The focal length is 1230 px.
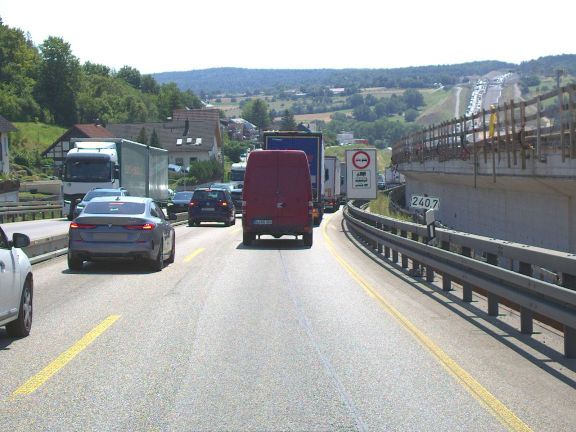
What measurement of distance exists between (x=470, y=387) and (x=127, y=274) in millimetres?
13348

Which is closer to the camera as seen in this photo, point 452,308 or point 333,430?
point 333,430

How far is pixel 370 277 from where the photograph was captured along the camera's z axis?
22.5 metres

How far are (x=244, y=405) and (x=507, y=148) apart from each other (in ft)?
108

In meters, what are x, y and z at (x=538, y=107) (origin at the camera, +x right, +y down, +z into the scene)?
(7.19, -3.11, 35.53)

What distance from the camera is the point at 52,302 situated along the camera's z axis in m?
16.8

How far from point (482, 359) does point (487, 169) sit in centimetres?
3396

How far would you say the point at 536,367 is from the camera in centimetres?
1113

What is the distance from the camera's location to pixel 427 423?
328 inches

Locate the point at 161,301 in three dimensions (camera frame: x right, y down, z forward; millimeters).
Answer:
(-1757, 1176, 17120)

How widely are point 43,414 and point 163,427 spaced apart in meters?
0.98

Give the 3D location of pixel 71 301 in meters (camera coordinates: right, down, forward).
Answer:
(-2.98, 1.17, 16.95)

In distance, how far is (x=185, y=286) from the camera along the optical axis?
19913 millimetres

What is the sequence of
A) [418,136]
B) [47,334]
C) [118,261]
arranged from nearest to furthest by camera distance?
[47,334], [118,261], [418,136]

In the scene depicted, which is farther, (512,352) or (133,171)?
(133,171)

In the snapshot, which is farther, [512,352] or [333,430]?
[512,352]

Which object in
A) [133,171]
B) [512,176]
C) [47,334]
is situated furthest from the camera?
[133,171]

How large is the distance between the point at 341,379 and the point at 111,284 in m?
10.1

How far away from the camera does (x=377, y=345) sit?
12.4m

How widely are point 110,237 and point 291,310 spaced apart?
7264 mm

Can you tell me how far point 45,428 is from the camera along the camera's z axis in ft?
26.2

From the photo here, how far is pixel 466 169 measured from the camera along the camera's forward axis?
5118 centimetres

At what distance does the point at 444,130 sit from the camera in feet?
190
